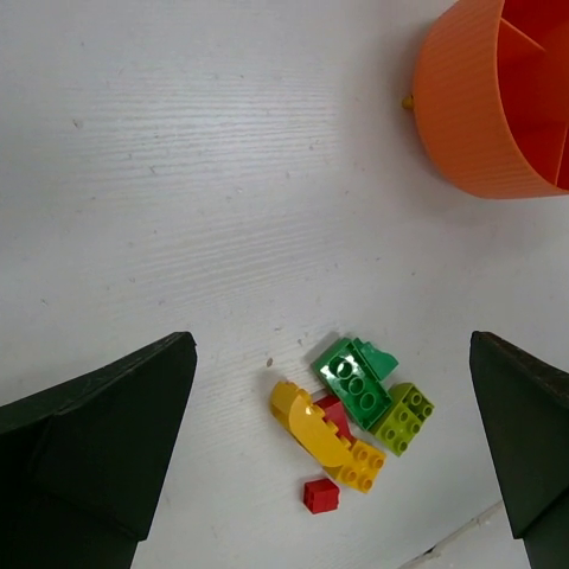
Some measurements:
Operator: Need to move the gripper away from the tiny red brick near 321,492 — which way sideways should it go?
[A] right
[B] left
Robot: A
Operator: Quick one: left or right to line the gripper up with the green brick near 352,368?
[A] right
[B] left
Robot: A
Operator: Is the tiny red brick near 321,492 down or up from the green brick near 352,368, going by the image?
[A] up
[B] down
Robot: B
